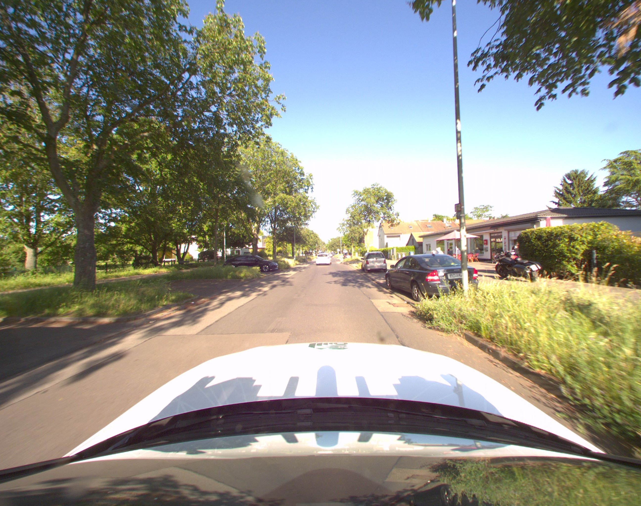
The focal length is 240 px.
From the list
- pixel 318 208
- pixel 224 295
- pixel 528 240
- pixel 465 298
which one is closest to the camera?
pixel 465 298

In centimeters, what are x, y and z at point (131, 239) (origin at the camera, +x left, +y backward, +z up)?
(1643, -2043, 106)

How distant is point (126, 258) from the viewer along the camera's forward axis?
1971 cm

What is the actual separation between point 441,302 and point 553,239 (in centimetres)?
836

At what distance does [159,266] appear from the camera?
2341 cm

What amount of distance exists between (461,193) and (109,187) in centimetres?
1013

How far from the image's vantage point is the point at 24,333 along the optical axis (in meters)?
5.17

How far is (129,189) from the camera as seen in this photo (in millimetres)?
8217

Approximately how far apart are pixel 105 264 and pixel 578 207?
6602 cm

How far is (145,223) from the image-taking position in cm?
2225

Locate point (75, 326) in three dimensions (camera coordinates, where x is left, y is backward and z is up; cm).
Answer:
(585, -562, -175)

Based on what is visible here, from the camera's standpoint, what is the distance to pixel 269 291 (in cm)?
1005

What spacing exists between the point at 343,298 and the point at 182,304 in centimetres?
527

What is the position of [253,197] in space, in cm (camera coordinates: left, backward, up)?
(438, -1467, 327)

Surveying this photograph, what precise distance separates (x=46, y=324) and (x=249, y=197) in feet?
34.2

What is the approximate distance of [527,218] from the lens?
55.7ft

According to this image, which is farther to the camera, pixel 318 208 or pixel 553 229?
pixel 318 208

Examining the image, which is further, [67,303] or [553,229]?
[553,229]

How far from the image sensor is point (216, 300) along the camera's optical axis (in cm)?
857

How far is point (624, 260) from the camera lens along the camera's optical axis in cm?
791

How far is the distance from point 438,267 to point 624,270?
6685mm

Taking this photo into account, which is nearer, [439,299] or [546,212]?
[439,299]

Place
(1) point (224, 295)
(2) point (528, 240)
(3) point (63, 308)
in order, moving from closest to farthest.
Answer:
1. (3) point (63, 308)
2. (1) point (224, 295)
3. (2) point (528, 240)
